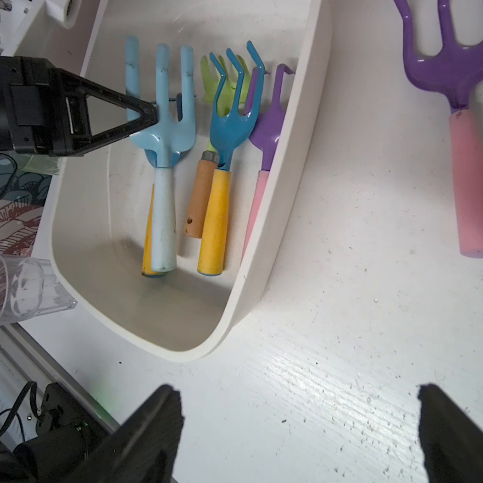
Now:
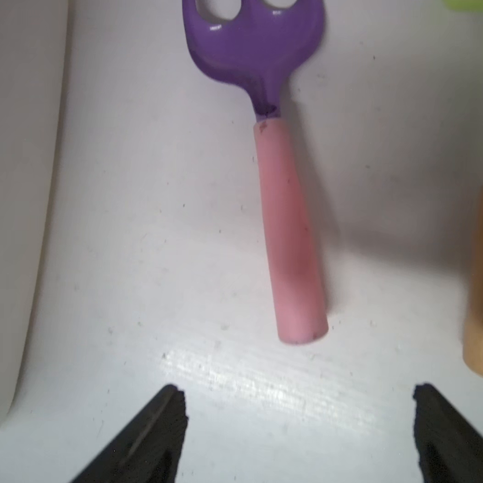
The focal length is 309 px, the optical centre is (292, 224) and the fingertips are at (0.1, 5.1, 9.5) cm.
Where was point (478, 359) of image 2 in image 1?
out of view
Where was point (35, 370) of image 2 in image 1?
[277, 275]
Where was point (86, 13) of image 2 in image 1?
[338, 60]
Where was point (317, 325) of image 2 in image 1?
out of view
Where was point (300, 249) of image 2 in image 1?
[481, 190]
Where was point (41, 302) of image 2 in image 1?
[286, 231]
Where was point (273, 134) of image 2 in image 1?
[466, 118]
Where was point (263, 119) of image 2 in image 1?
[458, 110]
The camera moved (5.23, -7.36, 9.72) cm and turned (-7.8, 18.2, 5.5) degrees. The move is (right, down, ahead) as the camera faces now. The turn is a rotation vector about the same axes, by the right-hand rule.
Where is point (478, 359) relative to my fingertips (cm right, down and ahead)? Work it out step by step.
Match in image 1: out of view, so can't triangulate
Depth by eye ≈ 13.9 cm
Right of the camera ≈ 8.4 cm
Down from the camera ≈ 5.7 cm
From the fingertips = (right, down, depth) - fingertips = (8.4, 5.7, 13.9) - (0.1, 5.1, 9.5) = (8.3, 0.6, 4.4) cm
Between the fingers? no
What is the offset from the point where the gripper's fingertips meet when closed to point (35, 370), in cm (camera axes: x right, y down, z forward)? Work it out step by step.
Match in image 1: (277, 275)
Lens distortion: small
With the camera's turn undone = (277, 275) rotated by (7.8, -18.2, -5.5) degrees = (178, 240)
Shift in x = 178 - 35 = 143 px
Pixels from centre = 178 - 292 = -114 px
Depth = (focal length * move right - pixels from centre * move ahead) / shift = (309 * 5.23 - (-114) * 9.72) / 143 = (1616.07 - (-1108.08)) / 143 = 2724.15 / 143 = 19.1 cm
Right of the camera ≈ -15.9 cm
Down from the camera ≈ 8.4 cm
From the fingertips = (right, down, depth) - fingertips = (-15.9, 8.4, 19.1) - (0.1, 5.1, 9.5) = (-16.0, 3.3, 9.6) cm
Between the fingers? no
